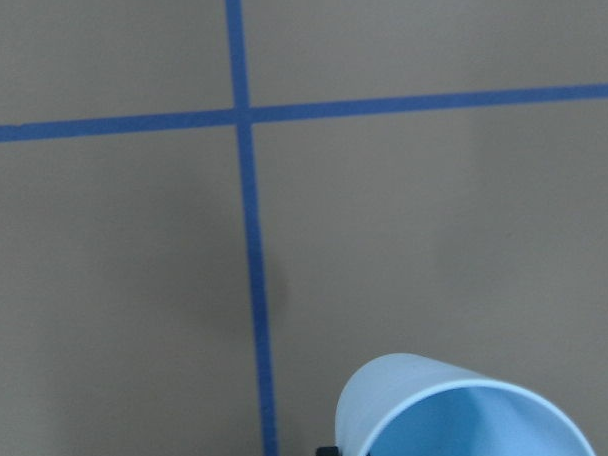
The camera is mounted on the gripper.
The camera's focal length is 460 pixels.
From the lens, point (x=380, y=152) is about 30.8 centimeters away.
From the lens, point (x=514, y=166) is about 31.8 centimeters away.
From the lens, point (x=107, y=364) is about 29.4 centimeters away.
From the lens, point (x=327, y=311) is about 30.8 centimeters away.
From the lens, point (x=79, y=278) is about 29.0 centimeters away.
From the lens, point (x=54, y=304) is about 28.9 centimeters away.
